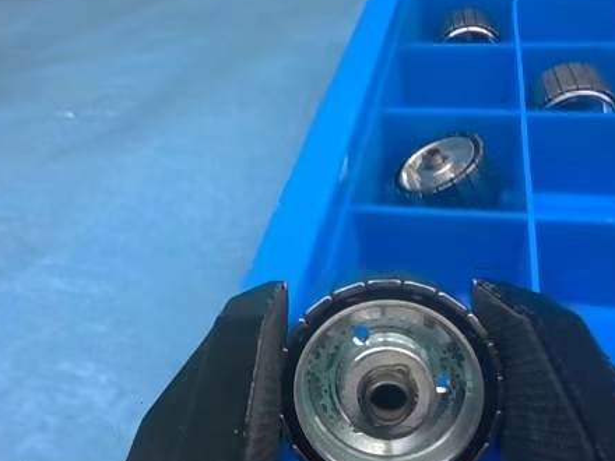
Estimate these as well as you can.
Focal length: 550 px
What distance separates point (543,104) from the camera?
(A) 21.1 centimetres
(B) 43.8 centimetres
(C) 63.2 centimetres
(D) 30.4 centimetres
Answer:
(A) 21.1 centimetres
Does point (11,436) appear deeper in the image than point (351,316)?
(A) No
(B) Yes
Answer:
(B) Yes
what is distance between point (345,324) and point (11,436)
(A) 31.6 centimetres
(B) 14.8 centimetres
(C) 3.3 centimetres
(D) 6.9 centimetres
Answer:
(B) 14.8 centimetres
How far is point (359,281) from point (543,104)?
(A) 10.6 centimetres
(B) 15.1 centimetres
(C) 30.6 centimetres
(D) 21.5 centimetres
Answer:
(B) 15.1 centimetres
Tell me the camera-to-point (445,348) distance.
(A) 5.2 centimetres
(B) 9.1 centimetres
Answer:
(B) 9.1 centimetres
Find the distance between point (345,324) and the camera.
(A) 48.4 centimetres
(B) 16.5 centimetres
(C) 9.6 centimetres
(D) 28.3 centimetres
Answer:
(C) 9.6 centimetres
